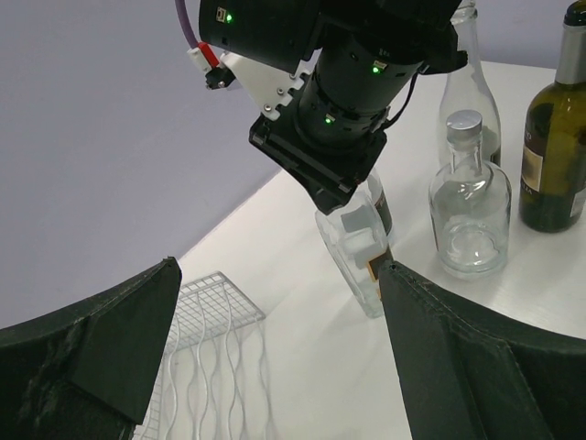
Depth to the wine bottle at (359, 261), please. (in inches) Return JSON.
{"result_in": 16.2}
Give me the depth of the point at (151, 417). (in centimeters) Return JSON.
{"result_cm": 55.0}
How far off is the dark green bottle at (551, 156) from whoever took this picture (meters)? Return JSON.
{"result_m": 0.401}
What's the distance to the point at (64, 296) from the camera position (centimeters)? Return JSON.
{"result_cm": 64.2}
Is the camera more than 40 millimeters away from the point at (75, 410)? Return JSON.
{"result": true}
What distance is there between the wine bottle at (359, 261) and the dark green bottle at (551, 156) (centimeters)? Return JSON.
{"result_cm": 24.8}
